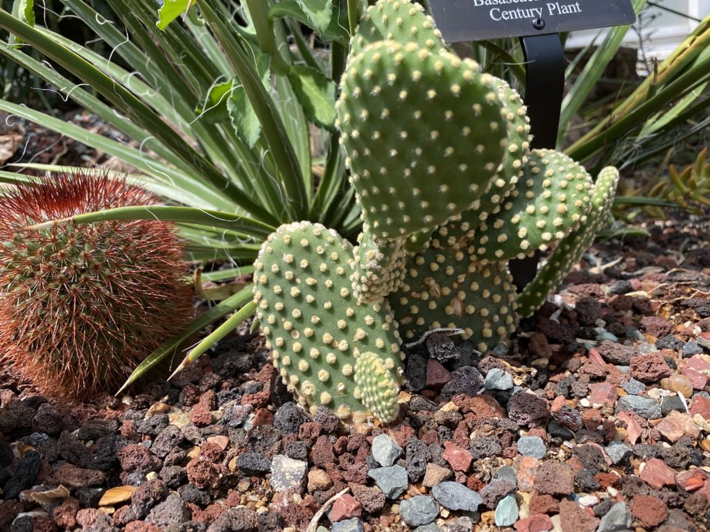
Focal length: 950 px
Looking at the green cactus pad at 418,135 and the black metal stake, the camera sits closer to the green cactus pad.
By my estimate, the gray pebble at 456,497 is 0.491 m from the camera.
The green cactus pad at 418,135 and the black metal stake at 541,112 are 0.201 m apart.
Point 695,344 and point 340,209 differ in depth, and the closer of them is point 695,344.
In this image, the depth of point 536,446 is roughly 0.517 m.
